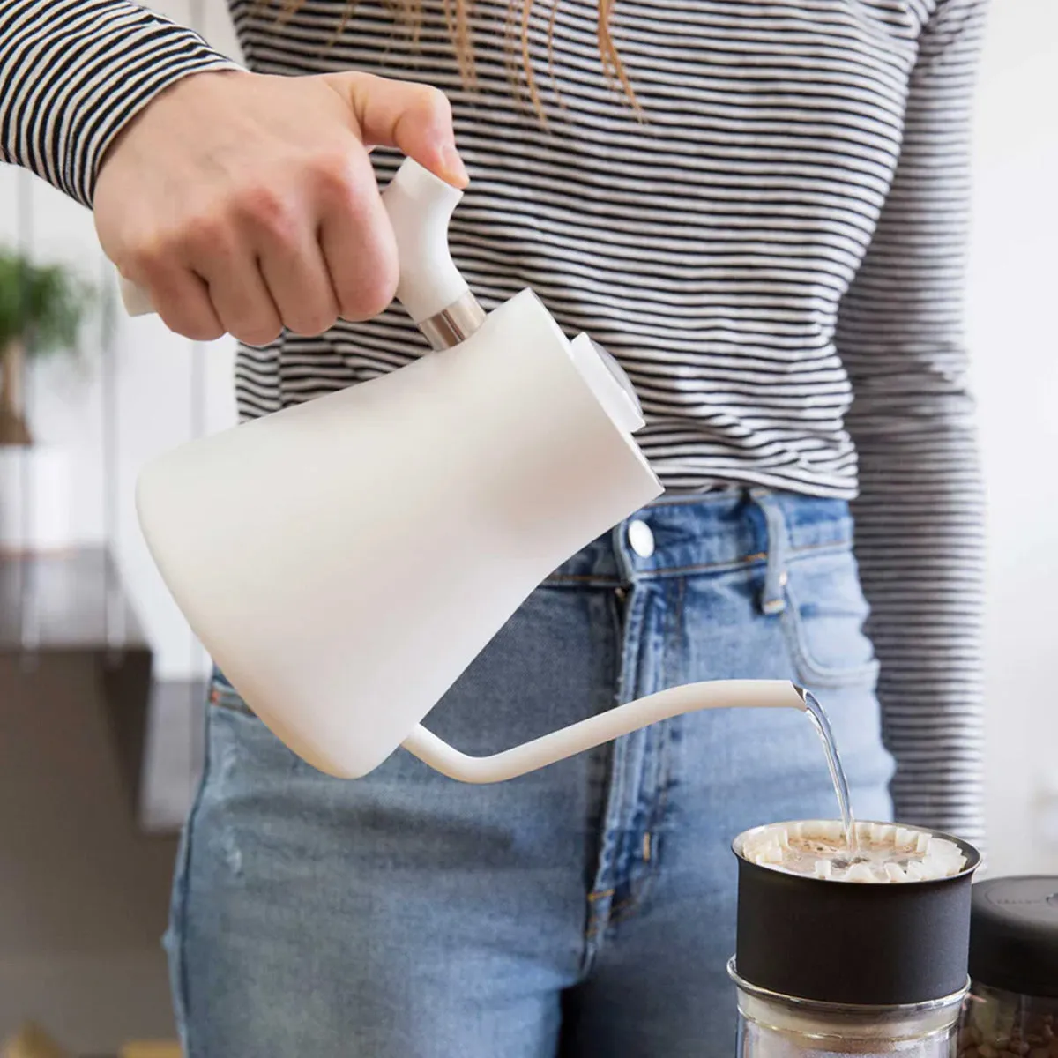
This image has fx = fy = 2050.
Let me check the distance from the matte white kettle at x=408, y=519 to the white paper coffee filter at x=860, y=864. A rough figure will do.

19 cm

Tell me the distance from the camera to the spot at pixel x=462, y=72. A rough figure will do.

89 cm

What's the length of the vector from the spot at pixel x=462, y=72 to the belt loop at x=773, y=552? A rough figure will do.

26 cm

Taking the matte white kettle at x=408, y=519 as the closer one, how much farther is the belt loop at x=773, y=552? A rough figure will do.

29 cm

